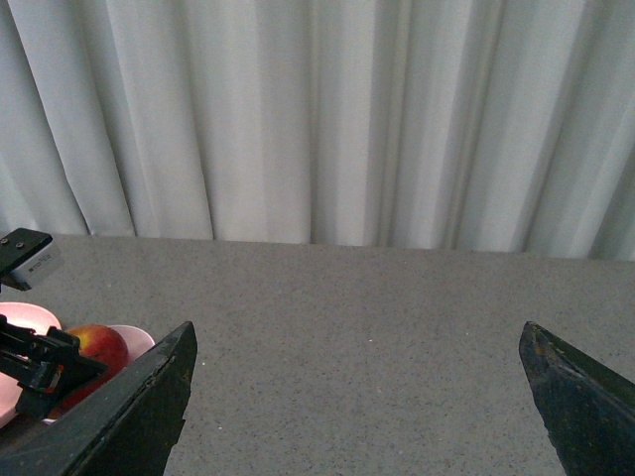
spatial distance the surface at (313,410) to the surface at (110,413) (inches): 15
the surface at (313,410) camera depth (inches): 16
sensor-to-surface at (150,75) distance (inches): 22
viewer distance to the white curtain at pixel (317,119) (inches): 24
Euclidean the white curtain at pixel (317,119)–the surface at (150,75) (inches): 10
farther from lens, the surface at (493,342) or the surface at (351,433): surface at (493,342)
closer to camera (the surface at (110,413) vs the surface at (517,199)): surface at (110,413)
